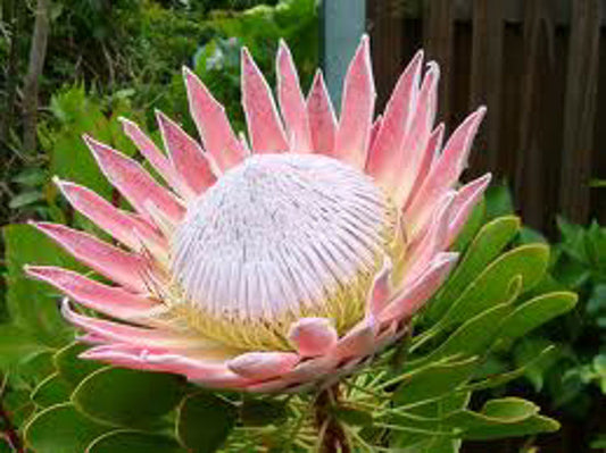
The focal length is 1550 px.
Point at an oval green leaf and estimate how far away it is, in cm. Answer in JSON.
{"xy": [498, 283], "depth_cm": 67.1}
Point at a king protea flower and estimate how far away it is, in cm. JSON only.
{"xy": [272, 231], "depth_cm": 63.3}
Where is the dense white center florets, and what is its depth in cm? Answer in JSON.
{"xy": [279, 237], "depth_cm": 63.1}
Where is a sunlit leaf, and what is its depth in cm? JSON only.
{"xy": [127, 396], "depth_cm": 62.6}
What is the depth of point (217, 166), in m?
0.701
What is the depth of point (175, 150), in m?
0.693
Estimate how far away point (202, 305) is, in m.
0.641
